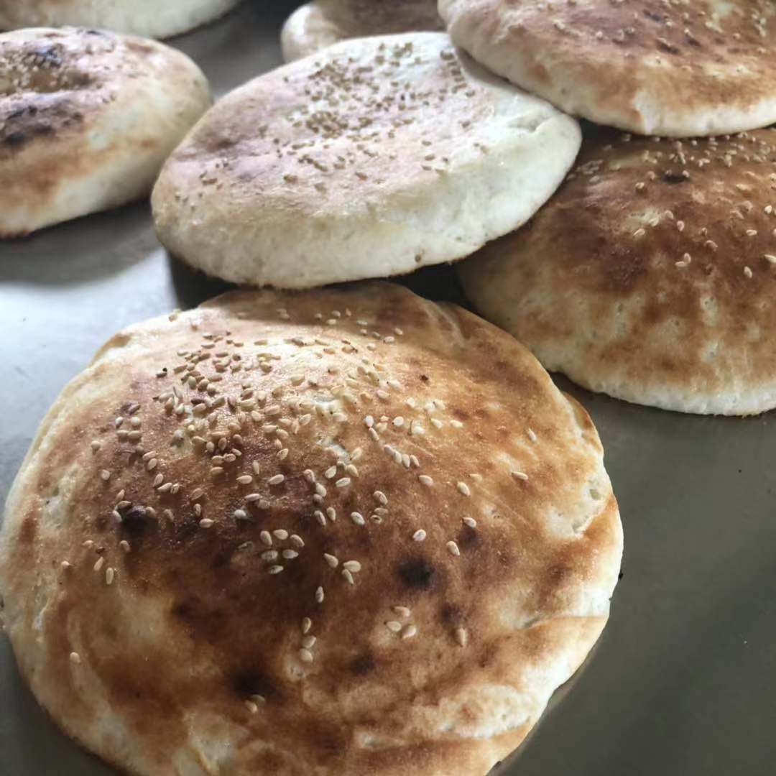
How long is the sesame bun @ [360, 166], as best you can tell? Tell me briefly. -> Maybe 14.0 centimetres.
